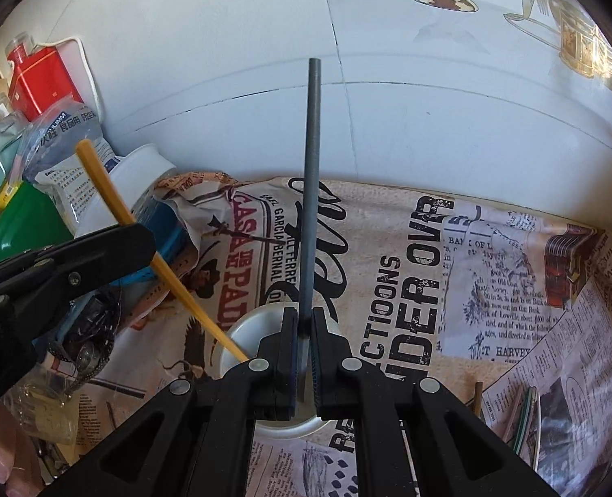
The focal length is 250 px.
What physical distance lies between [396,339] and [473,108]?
0.784ft

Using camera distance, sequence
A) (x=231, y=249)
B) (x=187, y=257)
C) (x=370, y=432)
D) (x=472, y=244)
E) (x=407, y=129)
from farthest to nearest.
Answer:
(x=231, y=249) > (x=187, y=257) > (x=472, y=244) > (x=407, y=129) > (x=370, y=432)

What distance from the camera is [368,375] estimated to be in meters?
0.071

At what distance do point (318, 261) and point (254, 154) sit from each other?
158 millimetres

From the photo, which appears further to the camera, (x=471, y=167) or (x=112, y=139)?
(x=112, y=139)

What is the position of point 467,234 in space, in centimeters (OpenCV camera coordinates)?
(20.4, -1.9, 27.0)

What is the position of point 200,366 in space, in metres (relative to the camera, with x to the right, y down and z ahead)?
(-0.119, 0.133, 0.243)

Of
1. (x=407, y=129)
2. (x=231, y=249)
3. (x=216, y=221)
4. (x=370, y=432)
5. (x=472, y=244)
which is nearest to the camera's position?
(x=370, y=432)

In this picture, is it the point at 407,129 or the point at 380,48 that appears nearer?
the point at 380,48

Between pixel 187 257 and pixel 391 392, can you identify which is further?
pixel 187 257

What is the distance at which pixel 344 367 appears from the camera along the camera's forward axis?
75 mm

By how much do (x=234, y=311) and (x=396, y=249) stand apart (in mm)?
203

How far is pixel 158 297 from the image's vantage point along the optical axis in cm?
27.5

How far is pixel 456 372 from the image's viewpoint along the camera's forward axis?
7.37 inches

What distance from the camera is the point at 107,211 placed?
0.662 feet

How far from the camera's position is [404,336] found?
0.729 feet

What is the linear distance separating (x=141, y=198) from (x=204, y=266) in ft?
0.434

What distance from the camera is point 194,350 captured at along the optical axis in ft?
0.838

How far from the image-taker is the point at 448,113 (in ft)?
0.611

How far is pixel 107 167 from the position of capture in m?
0.252

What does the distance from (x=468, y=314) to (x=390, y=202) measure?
0.148m

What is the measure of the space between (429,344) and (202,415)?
21.8 cm

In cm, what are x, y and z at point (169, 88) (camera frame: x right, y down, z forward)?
(-17.0, -20.4, 23.4)
